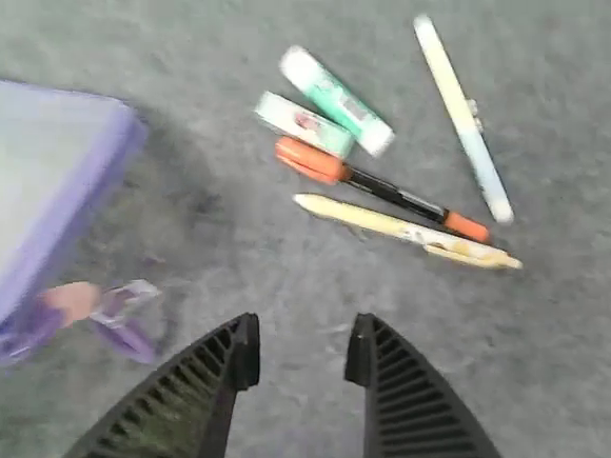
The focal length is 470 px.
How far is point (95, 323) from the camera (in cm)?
28.8
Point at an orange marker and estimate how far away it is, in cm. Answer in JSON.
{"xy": [375, 184], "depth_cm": 29.8}
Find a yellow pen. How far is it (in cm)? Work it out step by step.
Position in the image: (401, 231)
Edge pixels: (293, 199), (521, 268)
Span in the image = √((521 − 293)² + (268 − 199)²) = 238 px
Physical span ≈ 14.8 cm
Depth = focal length × physical span / span in the image = 470 × 14.8 / 238 = 29.2 cm
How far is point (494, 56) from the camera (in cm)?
31.4
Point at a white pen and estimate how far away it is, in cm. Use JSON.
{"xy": [459, 116], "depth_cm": 30.1}
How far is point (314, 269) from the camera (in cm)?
29.5
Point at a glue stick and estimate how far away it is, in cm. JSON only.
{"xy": [335, 100], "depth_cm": 28.8}
